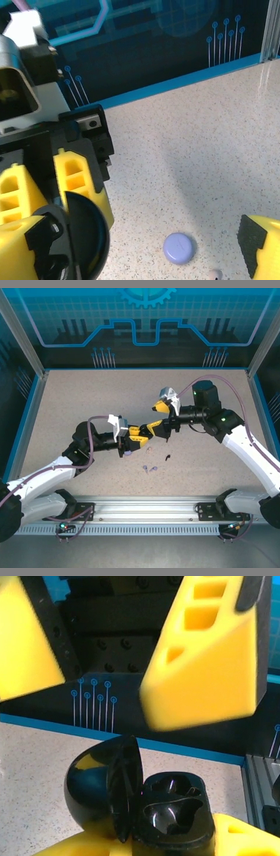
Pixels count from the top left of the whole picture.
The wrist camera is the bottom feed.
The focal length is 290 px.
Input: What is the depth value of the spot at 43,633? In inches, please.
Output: Roughly 6.0 in
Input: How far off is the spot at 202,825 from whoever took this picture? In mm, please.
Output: Roughly 64 mm
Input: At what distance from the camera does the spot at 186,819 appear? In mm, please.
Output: Roughly 71 mm
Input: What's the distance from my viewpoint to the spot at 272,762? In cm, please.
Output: Roughly 68.4 cm
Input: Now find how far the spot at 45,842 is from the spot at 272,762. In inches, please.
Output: Roughly 21.4 in
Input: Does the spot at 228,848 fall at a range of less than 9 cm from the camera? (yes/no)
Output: Yes
